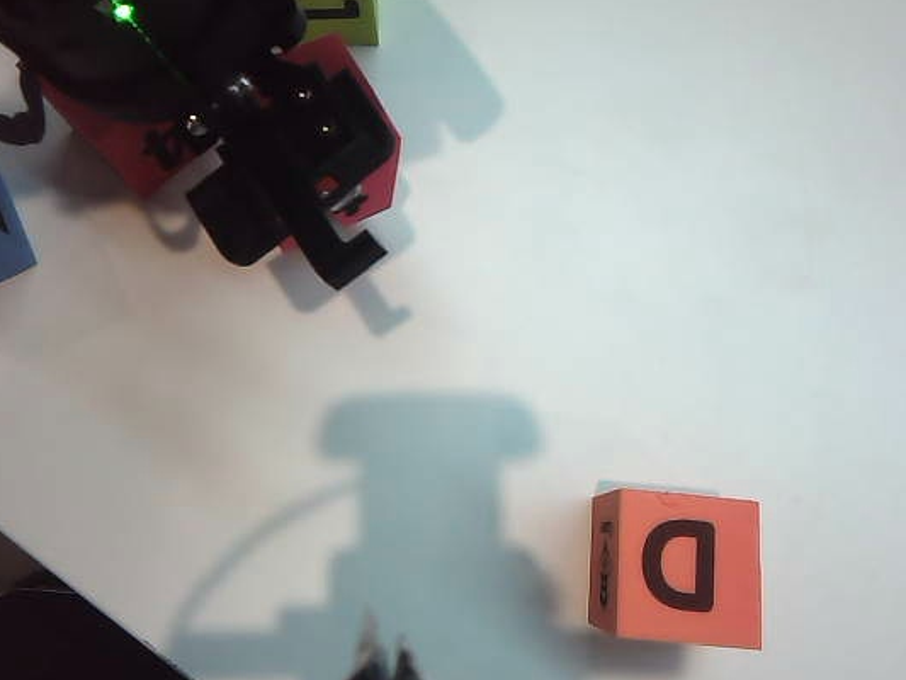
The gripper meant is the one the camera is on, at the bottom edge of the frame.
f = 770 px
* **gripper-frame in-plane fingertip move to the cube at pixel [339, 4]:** left: 5.1 cm; up: 3.9 cm
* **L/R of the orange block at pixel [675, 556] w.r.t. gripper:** right
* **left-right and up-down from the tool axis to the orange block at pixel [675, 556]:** right: 8.2 cm; down: 11.7 cm
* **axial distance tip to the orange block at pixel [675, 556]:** 13.7 cm
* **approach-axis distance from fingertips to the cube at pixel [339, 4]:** 31.4 cm
